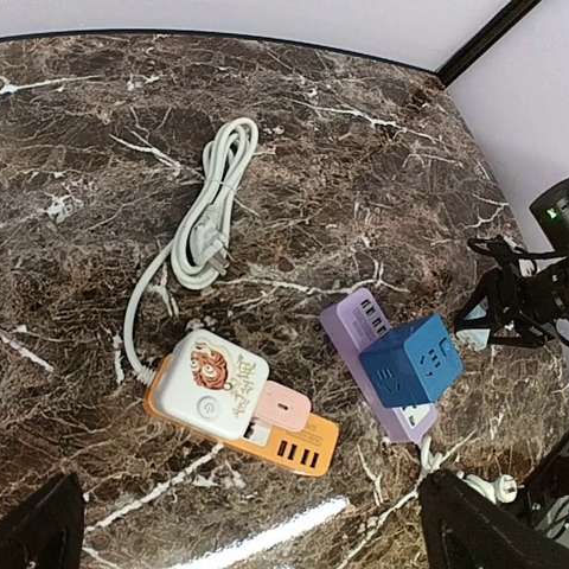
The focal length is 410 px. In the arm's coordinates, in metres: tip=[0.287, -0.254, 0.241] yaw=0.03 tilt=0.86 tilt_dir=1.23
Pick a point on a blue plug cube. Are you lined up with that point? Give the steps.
Blue plug cube: pixel (411, 364)
Spot straight below the gripper: (141, 456)
Offset right in the picture: about 0.192 m
Offset up in the picture: about 0.066 m
Picture right, in the arm's axes = (cos(yaw), sin(yaw)) = (cos(0.03), sin(0.03)) = (1.000, 0.030)
Picture up, in the arm's axes = (-sin(yaw), cos(yaw)) = (-0.030, 1.000)
Move = offset right * picture right + offset up * picture up = 0.192 * (1.000, 0.030) + 0.066 * (-0.030, 1.000) = (0.190, 0.072) m
Target = tip + move = (0.287, -0.254) + (0.190, 0.072) = (0.477, -0.182) m
Length of the move = sqrt(0.190^2 + 0.072^2) = 0.203 m
Lined up (within 0.02 m)? 0.203 >= 0.02, so no
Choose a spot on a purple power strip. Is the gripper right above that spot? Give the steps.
Purple power strip: pixel (356, 323)
Spot straight below the gripper: (141, 456)
Offset right in the picture: about 0.185 m
Offset up in the picture: about 0.117 m
Picture right, in the arm's axes = (cos(yaw), sin(yaw)) = (cos(0.03), sin(0.03)) = (1.000, 0.030)
Picture up, in the arm's axes = (-sin(yaw), cos(yaw)) = (-0.030, 1.000)
Move = offset right * picture right + offset up * picture up = 0.185 * (1.000, 0.030) + 0.117 * (-0.030, 1.000) = (0.181, 0.123) m
Target = tip + move = (0.287, -0.254) + (0.181, 0.123) = (0.468, -0.131) m
Length of the move = sqrt(0.181^2 + 0.123^2) = 0.219 m
Lined up (within 0.02 m)? 0.219 >= 0.02, so no
